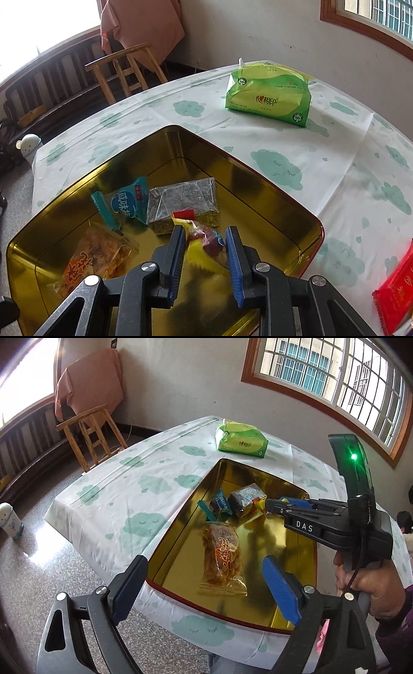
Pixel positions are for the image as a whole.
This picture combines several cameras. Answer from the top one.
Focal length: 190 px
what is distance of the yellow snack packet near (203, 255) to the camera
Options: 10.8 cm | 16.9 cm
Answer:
10.8 cm
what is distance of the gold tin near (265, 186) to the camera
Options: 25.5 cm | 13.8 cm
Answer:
13.8 cm
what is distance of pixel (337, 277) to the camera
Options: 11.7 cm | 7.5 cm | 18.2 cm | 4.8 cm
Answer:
11.7 cm
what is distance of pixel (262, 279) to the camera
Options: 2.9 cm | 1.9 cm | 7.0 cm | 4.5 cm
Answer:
7.0 cm
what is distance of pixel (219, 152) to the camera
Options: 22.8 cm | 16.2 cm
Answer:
16.2 cm
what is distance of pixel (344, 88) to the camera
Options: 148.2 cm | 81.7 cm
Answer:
81.7 cm
